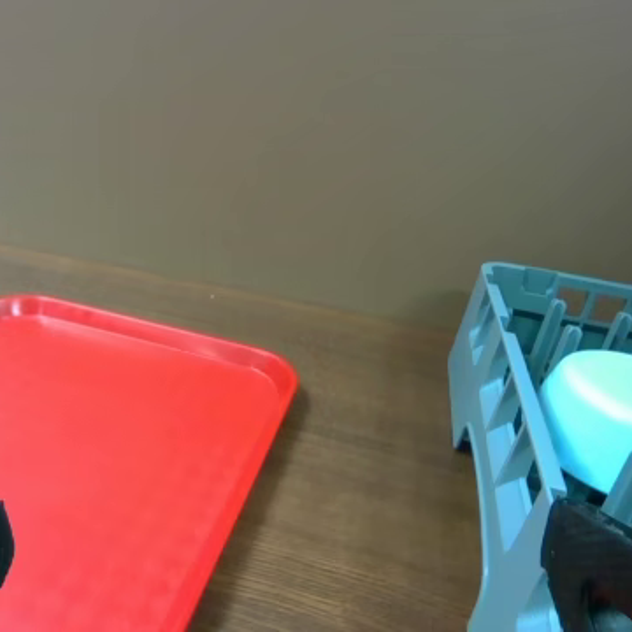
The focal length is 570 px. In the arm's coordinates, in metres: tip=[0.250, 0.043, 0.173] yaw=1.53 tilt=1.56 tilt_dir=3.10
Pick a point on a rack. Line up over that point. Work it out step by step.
Rack: pixel (499, 404)
Going straight down, the gripper lands: below the image
Gap right in the image ≈ 0.153 m
Gap up in the image ≈ 0.223 m
Image right, in the arm's axes = (cos(yaw), sin(yaw)) = (cos(1.53), sin(1.53)) = (0.041, 0.999)
Image up, in the arm's axes = (-sin(yaw), cos(yaw)) = (-0.999, 0.041)
Move = gap right × image right + gap up × image up = 0.153 × (0.041, 0.999) + 0.223 × (-0.999, 0.041) = (-0.217, 0.162) m
Target = tip + move = (0.250, 0.043) + (-0.217, 0.162) = (0.033, 0.205) m
Length of the move = √((-0.217)² + 0.162²) = 0.271 m
Lined up already (within 0.02 m)? 0.271 ≥ 0.02, so no
